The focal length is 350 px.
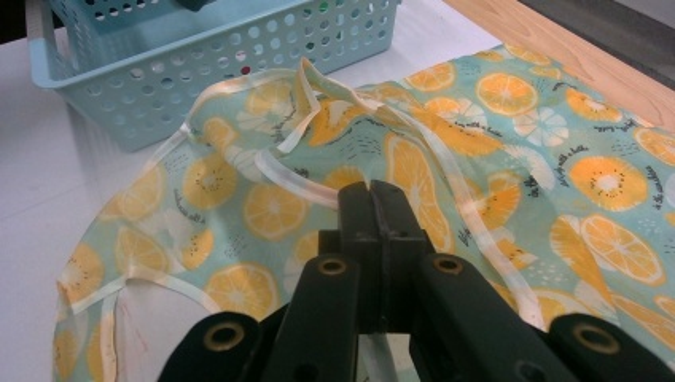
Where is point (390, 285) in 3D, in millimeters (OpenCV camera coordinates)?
(13, 22, 81)

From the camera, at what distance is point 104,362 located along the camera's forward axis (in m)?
0.20

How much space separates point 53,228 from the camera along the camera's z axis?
26.0cm

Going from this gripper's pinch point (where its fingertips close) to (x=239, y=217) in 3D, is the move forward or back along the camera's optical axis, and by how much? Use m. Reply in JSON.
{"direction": "forward", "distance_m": 0.129}

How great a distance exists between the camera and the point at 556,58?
0.36m

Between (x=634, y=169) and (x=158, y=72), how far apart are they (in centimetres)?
35.1

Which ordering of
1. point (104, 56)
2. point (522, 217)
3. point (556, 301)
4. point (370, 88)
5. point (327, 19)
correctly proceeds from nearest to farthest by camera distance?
1. point (556, 301)
2. point (522, 217)
3. point (327, 19)
4. point (370, 88)
5. point (104, 56)

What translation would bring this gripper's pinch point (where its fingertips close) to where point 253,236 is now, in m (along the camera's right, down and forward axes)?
(-0.066, 0.025, 0.127)

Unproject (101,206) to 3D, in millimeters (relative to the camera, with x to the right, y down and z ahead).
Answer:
(-184, 12, 268)

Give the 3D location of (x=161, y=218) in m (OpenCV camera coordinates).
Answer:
(-0.123, 0.020, 0.241)

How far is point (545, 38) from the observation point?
14.85 inches

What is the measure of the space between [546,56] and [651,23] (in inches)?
54.42

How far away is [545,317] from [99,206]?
0.32 meters

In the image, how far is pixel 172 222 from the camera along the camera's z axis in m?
0.24

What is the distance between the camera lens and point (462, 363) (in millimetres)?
53

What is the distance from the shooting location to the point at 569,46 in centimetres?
36.8

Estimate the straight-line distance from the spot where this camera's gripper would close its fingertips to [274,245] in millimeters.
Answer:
136

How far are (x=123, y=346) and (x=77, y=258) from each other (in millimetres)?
76

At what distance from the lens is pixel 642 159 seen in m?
0.25

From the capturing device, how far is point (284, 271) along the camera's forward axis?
228 mm

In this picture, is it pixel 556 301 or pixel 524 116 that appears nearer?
pixel 556 301

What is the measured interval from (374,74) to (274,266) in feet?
0.67

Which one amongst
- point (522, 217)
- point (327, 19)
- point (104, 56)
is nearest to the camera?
point (522, 217)

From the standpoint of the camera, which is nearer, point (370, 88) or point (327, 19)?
point (327, 19)

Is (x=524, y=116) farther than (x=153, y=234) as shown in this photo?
Yes

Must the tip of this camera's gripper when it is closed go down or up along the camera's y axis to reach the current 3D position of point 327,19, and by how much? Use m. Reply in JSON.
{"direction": "up", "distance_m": 0.146}

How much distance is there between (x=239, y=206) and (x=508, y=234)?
0.602ft
